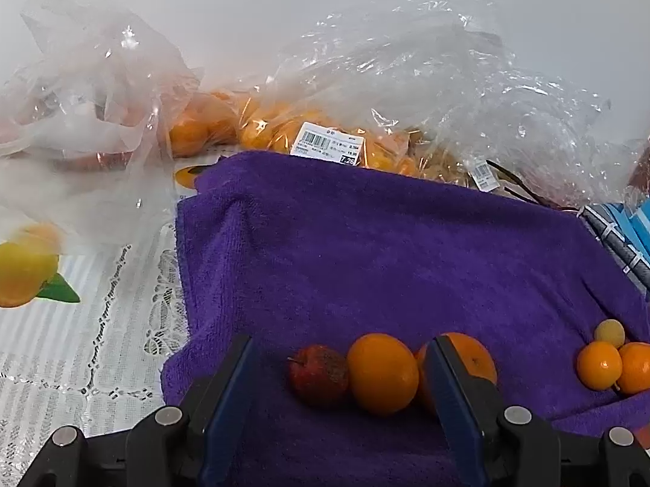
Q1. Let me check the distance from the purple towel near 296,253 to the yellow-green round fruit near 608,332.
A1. 22.7 centimeters

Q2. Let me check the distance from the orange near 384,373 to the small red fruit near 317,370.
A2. 2.7 centimeters

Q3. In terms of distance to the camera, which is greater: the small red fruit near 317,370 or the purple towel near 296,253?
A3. The purple towel

